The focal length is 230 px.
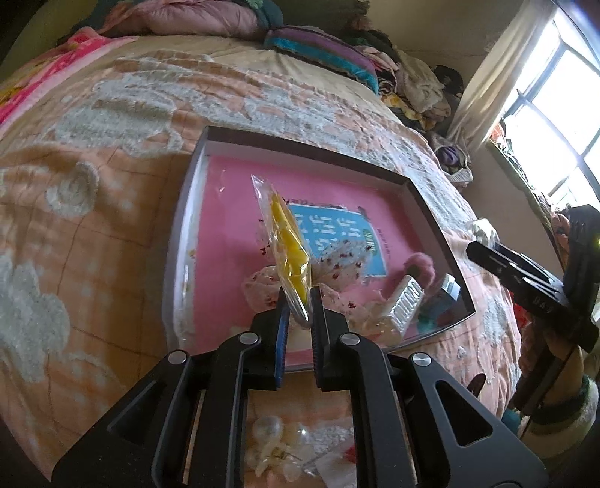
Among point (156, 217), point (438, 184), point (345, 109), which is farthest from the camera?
point (345, 109)

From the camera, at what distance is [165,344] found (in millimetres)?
121

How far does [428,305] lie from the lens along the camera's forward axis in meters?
0.21

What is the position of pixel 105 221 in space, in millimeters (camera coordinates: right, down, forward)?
(-162, -15, 142)

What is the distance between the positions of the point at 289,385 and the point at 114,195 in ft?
0.68

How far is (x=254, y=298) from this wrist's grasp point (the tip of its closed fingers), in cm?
3.5

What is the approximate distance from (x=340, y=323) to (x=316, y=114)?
451 mm

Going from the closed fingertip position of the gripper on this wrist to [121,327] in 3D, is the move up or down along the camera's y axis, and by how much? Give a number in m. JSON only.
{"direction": "down", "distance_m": 0.025}

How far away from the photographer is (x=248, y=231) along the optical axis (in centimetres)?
20.1

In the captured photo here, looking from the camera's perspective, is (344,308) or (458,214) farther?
(458,214)

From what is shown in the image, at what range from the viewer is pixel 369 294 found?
0.21 meters

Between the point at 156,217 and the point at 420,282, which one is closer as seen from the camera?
the point at 156,217

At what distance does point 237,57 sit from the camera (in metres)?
0.54

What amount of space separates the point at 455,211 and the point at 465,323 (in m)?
0.29

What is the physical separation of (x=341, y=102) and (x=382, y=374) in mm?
650

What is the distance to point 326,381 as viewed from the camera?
63 mm

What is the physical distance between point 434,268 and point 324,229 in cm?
17.1

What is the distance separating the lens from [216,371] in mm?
59

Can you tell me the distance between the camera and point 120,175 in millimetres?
168

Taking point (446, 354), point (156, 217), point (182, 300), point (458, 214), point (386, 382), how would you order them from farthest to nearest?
point (458, 214) → point (446, 354) → point (156, 217) → point (182, 300) → point (386, 382)

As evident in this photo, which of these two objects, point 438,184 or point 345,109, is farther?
point 345,109

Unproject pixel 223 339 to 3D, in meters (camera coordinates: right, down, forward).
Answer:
(-0.052, 0.068, 0.142)

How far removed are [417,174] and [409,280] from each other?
381 millimetres

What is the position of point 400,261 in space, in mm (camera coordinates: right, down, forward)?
(121, 26, 257)

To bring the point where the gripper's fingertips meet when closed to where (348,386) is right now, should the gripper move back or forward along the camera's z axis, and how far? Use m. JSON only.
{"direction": "back", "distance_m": 0.066}

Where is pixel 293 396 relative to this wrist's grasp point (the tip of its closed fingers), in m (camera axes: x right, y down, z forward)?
(-0.004, 0.075, 0.004)

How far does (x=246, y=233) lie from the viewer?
19.9 cm
